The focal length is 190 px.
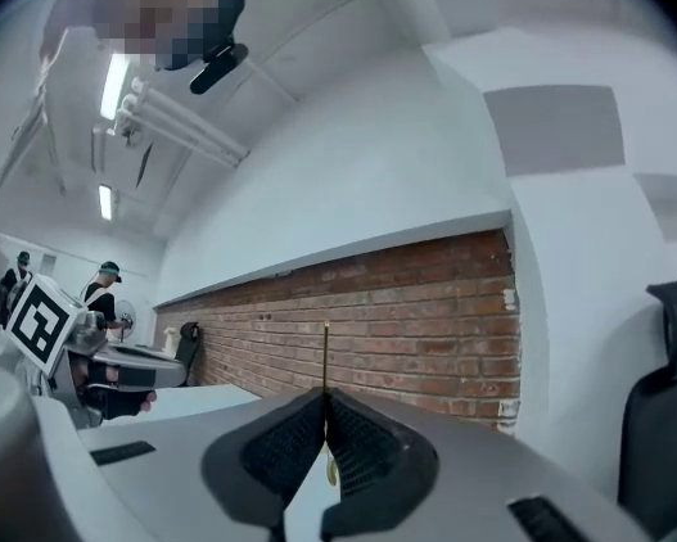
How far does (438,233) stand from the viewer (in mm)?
562

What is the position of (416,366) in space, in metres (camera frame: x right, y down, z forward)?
(0.248, 0.294, 0.539)

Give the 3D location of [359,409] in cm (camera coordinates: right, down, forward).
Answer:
(1.0, 6.4, 7.7)

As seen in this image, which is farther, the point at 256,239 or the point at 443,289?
the point at 256,239

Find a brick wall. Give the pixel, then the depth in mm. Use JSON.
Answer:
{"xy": [411, 310], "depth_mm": 609}

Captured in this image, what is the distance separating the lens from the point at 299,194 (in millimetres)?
925

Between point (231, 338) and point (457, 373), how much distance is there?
1.27 meters

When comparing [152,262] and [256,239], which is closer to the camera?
[256,239]

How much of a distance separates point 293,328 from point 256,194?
0.95m

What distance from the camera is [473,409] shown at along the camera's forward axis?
0.41m

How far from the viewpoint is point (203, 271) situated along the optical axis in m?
1.44

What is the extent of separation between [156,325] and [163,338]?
1.25 meters

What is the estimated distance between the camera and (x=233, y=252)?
3.851ft

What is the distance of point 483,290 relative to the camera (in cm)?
50.6

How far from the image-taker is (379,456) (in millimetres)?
57

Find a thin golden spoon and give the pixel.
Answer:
(324,353)

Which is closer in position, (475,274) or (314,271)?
(475,274)

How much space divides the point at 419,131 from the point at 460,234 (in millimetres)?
423

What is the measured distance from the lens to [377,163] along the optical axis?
70.5 centimetres
